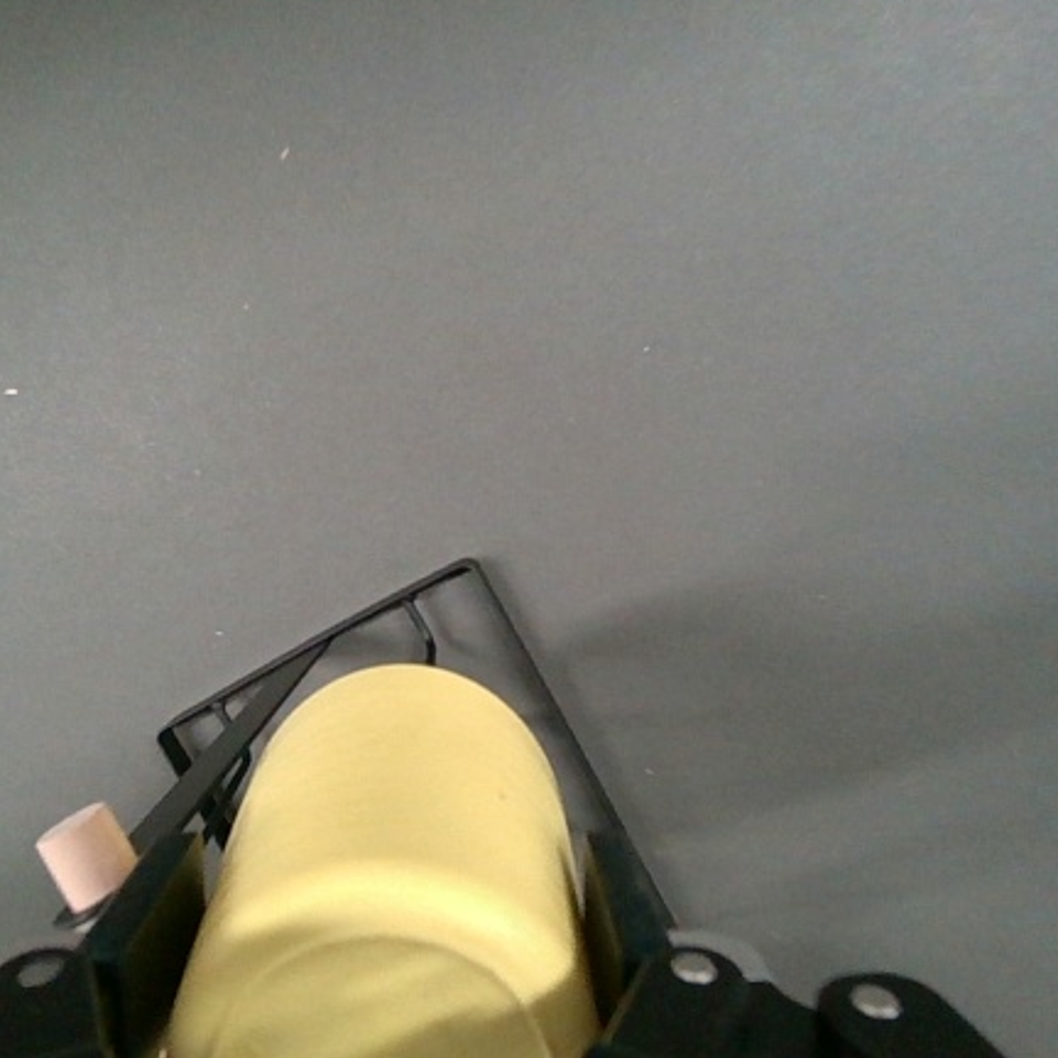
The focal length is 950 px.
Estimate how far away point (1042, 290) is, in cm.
30.2
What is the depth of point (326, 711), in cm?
18.7
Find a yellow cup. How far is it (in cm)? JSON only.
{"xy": [388, 973], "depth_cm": 11.9}
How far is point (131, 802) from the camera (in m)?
0.356
